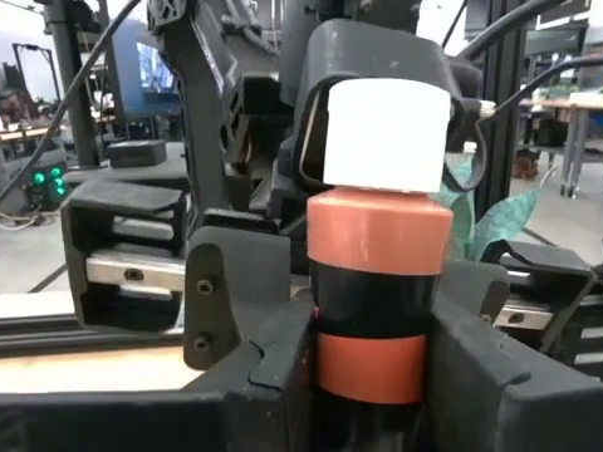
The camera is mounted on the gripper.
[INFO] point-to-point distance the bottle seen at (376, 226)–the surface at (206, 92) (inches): 16
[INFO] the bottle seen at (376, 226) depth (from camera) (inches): 3
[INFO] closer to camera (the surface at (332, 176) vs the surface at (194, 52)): surface at (332, 176)
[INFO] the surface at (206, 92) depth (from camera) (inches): 18
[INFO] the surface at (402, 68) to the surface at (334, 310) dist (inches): 3
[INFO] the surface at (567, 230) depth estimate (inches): 126
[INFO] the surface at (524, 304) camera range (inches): 6
